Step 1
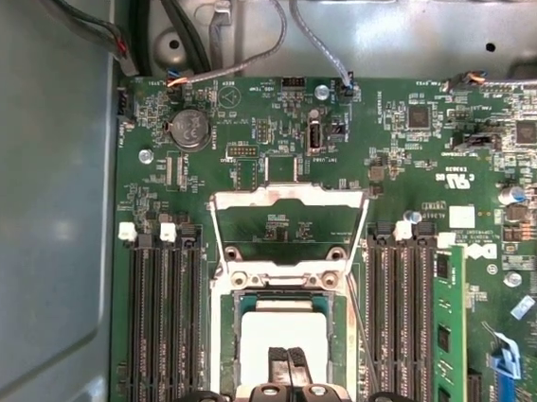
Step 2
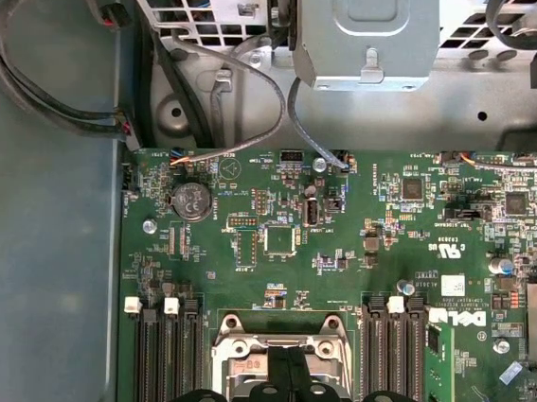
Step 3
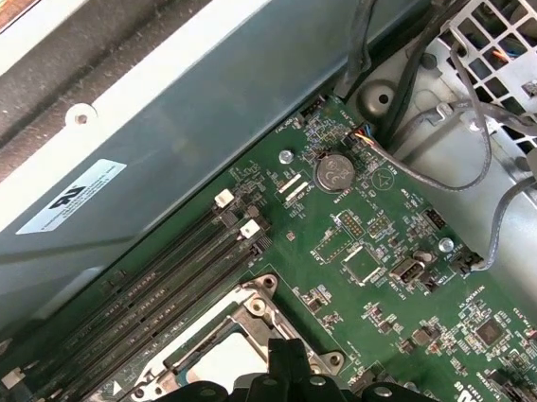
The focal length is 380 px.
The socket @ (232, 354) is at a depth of 7.7 inches.
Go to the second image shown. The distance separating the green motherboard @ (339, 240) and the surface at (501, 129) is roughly 4.8 inches.
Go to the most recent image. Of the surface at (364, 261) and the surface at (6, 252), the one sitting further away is the surface at (364, 261).
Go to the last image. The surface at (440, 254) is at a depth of 8.1 inches.
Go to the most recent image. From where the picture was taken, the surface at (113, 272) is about 8.1 inches away.
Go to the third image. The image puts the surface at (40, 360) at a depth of 8.0 inches.
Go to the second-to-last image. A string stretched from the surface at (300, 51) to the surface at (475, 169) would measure 5.2 inches.
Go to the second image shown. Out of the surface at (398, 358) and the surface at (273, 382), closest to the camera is the surface at (273, 382).
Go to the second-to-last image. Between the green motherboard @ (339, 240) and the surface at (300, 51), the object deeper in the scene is the green motherboard @ (339, 240).
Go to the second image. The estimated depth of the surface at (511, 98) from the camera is 9.0 inches.
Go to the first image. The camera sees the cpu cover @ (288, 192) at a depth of 5.6 inches.
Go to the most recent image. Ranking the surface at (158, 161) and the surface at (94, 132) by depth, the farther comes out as the surface at (158, 161).
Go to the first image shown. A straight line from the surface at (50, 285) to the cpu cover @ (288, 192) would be 4.0 inches long.
